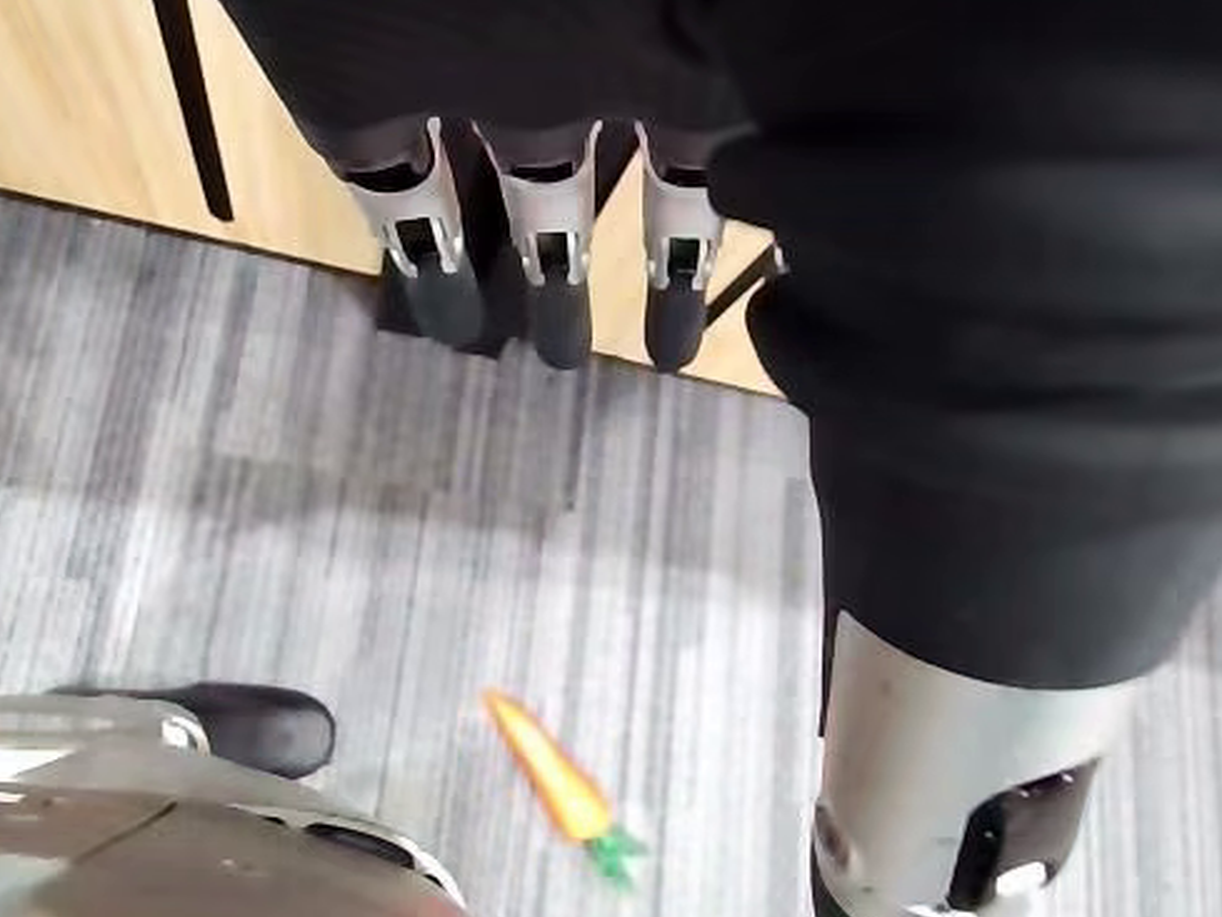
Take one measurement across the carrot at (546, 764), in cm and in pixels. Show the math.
True size ≈ 20.1 cm
Opposite edges: (490, 690), (631, 878)
Apparent size = √((631 - 490)² + (878 - 690)²) = 235 px
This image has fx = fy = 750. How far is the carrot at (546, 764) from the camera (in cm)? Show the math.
Depth = focal length × true size / apparent size = 750 × 20.1 / 235 = 64.1 cm
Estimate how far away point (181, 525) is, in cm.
57.5
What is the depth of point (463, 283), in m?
0.159
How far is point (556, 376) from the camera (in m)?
0.702
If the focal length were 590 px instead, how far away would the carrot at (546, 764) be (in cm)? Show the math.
Depth = focal length × true size / apparent size = 590 × 20.1 / 235 = 50.5 cm
